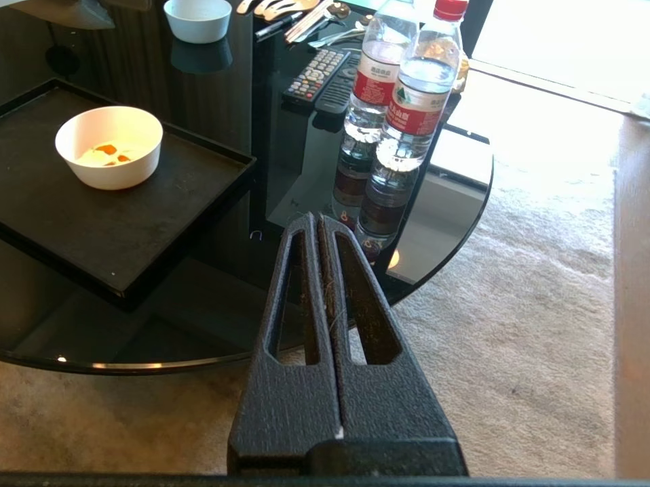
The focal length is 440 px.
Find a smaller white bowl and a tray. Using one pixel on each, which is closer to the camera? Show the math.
Smaller white bowl: pixel (197, 25), depth ~ 75.4 cm
Tray: pixel (110, 237), depth ~ 46.1 cm
Depths: 46.1 < 75.4
Closer to the camera: tray
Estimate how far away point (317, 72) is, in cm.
70.2
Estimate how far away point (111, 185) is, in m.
0.49
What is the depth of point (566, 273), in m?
1.05
